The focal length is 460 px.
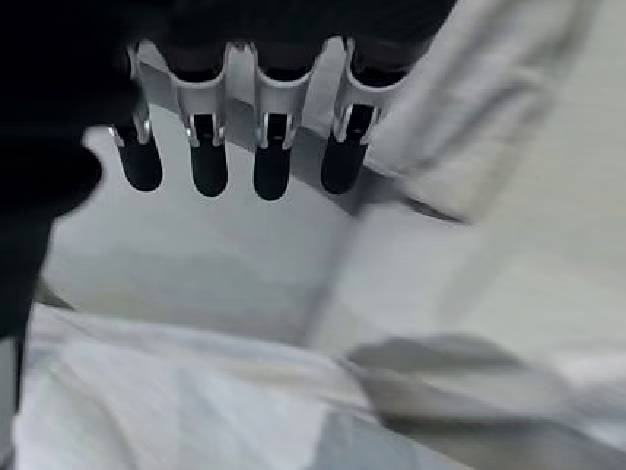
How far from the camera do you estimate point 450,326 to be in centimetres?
33.7

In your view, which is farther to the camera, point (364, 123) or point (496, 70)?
point (496, 70)

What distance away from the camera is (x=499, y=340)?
0.984ft

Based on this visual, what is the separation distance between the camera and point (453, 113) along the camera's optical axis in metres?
0.349

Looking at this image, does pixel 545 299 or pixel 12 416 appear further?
pixel 545 299

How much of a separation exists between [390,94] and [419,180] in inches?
8.79

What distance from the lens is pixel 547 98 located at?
354 millimetres

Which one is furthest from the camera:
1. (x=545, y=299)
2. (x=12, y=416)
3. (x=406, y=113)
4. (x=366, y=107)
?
(x=406, y=113)

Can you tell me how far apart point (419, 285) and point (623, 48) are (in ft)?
0.631

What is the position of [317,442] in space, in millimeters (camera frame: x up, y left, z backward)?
(-76, -2, -166)

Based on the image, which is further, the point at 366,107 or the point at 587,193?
the point at 587,193

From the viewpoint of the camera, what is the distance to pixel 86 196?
0.058 metres

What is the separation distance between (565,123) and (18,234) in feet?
1.171

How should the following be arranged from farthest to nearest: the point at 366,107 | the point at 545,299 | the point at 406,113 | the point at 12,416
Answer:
the point at 406,113 > the point at 545,299 > the point at 366,107 > the point at 12,416

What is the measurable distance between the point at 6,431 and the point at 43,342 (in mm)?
136

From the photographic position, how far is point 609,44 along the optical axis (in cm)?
33.8

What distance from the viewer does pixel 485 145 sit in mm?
356

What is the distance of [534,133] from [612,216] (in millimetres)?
89

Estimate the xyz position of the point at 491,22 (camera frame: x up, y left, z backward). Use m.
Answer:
(0.133, -0.109, -0.329)

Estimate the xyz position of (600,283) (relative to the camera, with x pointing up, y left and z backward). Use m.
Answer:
(-0.027, -0.151, -0.275)

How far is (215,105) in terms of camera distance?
0.157 meters

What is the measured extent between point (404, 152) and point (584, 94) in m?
0.112

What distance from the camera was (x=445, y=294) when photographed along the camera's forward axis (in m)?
0.355
